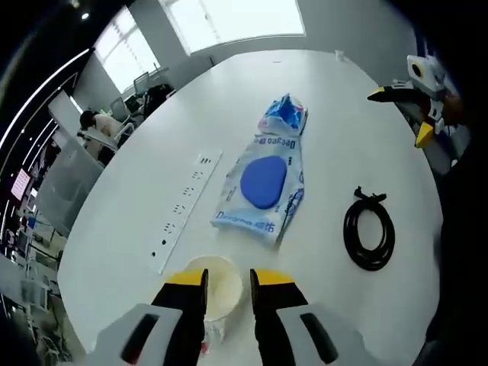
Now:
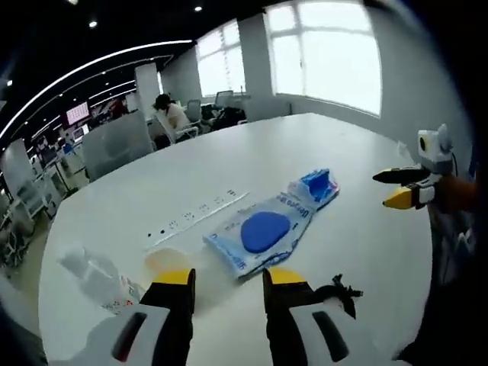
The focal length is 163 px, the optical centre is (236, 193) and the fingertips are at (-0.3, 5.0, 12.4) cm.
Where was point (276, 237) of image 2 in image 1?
[281, 180]
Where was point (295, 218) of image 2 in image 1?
[285, 153]
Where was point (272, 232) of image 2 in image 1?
[275, 176]
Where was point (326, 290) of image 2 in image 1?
[357, 207]
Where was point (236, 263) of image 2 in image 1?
[263, 228]
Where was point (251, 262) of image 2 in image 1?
[276, 219]
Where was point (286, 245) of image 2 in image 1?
[293, 183]
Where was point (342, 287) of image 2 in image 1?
[368, 198]
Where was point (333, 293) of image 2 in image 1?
[364, 206]
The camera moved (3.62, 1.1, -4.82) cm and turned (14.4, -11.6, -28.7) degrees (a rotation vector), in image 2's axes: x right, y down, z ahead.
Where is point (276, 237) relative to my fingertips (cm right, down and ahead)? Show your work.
In image 1: (281, 180)
Lens distortion: small
Without the rotation = (281, 180) rotated by (-14.4, 11.6, 28.7) degrees = (310, 255)
Disparity in x = 310 - 276 = 34 px
Pixels from centre = 310 - 236 = 74 px
Depth = (focal length × move right - pixels from centre × move ahead) / disparity = (163 × 3.62 - 74 × (-4.82)) / 34 = (590.06 - (-356.68)) / 34 = 946.74 / 34 = 27.8 cm
Right of the camera ≈ 7.3 cm
Down from the camera ≈ 8.0 cm
Offset = (right, down, depth) - fingertips = (7.3, 8.0, 27.8) - (-0.3, 5.0, 12.4) = (7.6, 3.0, 15.4) cm
Between the fingers? no
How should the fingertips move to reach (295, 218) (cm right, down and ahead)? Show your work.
In image 1: (285, 153)
Lens distortion: small
Without the rotation = (285, 153) rotated by (-14.4, 11.6, 28.7) degrees = (326, 231)
Disparity in x = 326 - 295 = 31 px
Pixels from centre = 326 - 236 = 90 px
Depth = (focal length × move right - pixels from centre × move ahead) / disparity = (163 × 3.62 - 90 × (-4.82)) / 31 = (590.06 - (-433.8)) / 31 = 1023.86 / 31 = 33.0 cm
Right of the camera ≈ 12.7 cm
Down from the camera ≈ 5.4 cm
Offset = (right, down, depth) - fingertips = (12.7, 5.4, 33.0) - (-0.3, 5.0, 12.4) = (13.0, 0.4, 20.6) cm
Between the fingers? no
